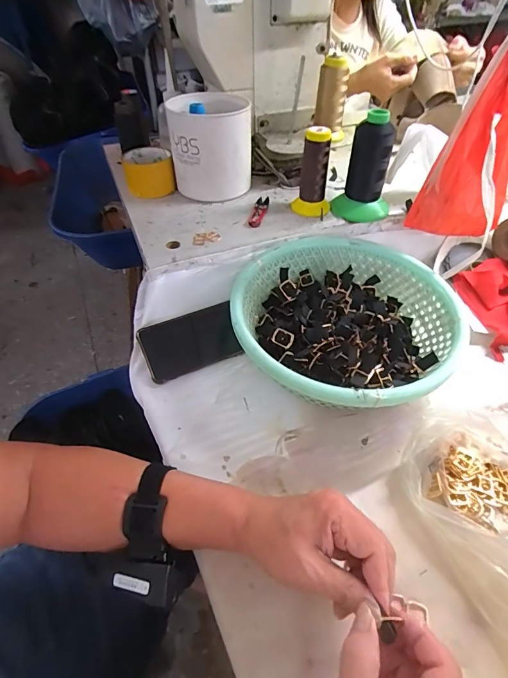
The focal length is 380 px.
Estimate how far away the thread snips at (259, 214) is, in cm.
58.6
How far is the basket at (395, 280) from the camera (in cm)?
48.1
